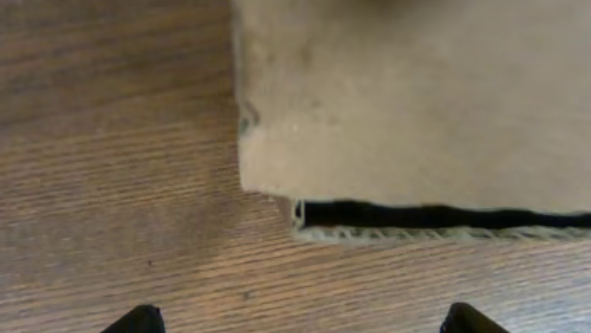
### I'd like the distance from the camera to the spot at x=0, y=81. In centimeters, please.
approx. 15.4 centimeters

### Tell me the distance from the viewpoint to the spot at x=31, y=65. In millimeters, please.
approx. 155 millimeters

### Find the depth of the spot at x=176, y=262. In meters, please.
approx. 0.149 meters

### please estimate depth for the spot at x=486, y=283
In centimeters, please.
approx. 15.5 centimeters

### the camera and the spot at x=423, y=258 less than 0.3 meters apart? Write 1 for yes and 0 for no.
1

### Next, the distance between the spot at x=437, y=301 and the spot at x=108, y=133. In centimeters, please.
approx. 12.6 centimeters

